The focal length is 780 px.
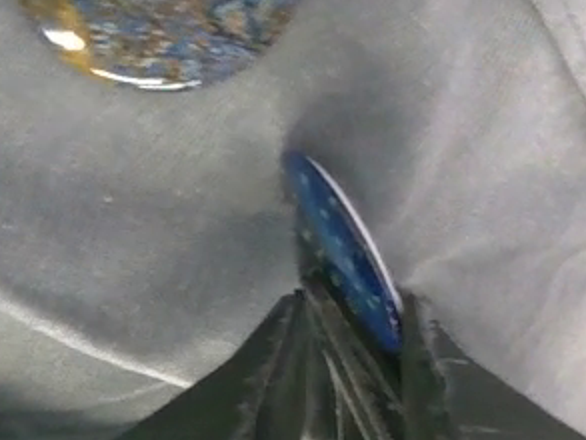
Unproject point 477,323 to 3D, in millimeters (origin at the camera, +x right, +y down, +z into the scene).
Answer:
(51, 29, 215)

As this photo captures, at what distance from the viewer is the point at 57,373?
165 mm

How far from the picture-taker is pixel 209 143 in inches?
5.60

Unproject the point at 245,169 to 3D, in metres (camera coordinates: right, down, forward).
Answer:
(-0.009, -0.010, 0.149)

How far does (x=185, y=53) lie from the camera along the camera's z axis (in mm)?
124

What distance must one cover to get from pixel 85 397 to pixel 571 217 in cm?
12.6

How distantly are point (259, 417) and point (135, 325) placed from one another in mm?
81

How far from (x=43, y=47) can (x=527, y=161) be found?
0.356 ft

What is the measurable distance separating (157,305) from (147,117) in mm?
45

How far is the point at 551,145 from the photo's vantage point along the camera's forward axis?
17.7 cm

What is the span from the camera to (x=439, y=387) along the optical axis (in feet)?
0.309

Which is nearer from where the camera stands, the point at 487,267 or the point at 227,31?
the point at 227,31

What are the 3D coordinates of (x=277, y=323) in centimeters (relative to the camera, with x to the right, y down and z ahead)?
(-0.2, 1.6, 12.2)

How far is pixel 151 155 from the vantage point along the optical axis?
0.140 meters

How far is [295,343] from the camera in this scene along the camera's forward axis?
0.387ft

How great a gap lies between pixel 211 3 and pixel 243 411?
6.2 cm

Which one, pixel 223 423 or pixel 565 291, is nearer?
pixel 223 423

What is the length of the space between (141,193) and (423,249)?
0.071 m

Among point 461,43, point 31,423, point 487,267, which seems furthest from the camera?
point 487,267

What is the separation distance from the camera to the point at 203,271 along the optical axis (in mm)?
162

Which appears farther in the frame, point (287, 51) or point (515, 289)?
point (515, 289)

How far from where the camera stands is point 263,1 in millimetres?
121

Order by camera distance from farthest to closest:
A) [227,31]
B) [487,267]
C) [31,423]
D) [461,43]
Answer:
1. [487,267]
2. [31,423]
3. [461,43]
4. [227,31]
